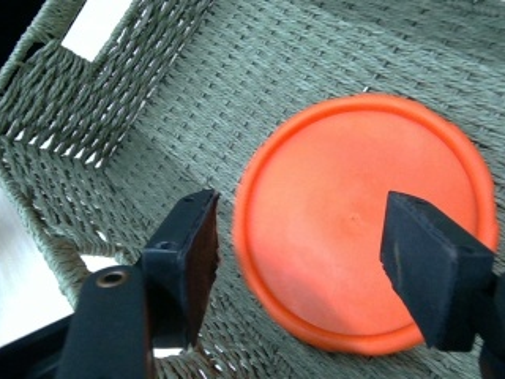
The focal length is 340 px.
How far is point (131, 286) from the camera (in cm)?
6.4
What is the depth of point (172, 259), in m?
0.069
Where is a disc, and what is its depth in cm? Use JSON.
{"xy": [341, 196], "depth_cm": 20.6}
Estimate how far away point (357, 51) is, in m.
0.245
